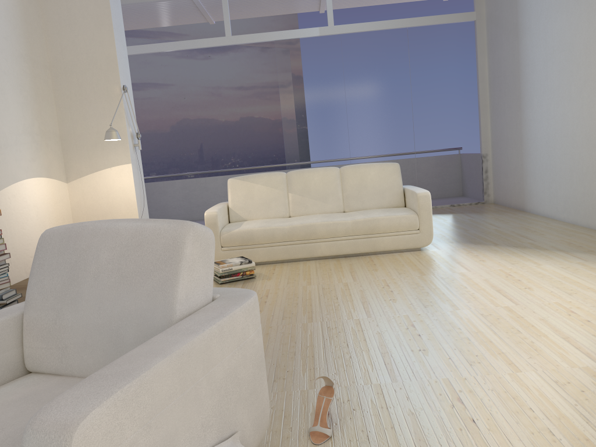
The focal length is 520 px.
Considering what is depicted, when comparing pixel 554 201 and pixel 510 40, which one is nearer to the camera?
pixel 554 201

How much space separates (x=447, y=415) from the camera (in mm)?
1930

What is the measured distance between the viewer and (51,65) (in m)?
5.30

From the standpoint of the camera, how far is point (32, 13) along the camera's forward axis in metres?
5.05

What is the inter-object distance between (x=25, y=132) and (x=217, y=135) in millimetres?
8677

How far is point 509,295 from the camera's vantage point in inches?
130

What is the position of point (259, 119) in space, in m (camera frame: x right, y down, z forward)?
(-1.04, -2.85, 14.07)

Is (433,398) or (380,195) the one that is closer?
(433,398)

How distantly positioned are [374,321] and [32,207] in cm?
342

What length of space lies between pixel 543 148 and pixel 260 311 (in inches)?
173

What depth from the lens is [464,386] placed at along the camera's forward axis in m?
2.15

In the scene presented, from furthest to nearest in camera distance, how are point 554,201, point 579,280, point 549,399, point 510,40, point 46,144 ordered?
point 510,40
point 554,201
point 46,144
point 579,280
point 549,399

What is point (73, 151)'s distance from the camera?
5.41m

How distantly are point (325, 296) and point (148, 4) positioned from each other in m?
6.25

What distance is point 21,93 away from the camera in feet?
15.5

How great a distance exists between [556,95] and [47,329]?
5729 millimetres

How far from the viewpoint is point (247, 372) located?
1587 mm

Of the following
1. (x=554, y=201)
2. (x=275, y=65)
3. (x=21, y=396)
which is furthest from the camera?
(x=275, y=65)

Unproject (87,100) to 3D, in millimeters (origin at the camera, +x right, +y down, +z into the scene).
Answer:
(-2177, -1268, 5342)

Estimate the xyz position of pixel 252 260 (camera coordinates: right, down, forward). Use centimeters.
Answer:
(-43, 36, 496)

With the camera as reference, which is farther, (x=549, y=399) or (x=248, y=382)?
(x=549, y=399)

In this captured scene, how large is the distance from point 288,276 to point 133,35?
32.7 ft

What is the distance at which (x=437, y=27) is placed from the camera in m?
7.68
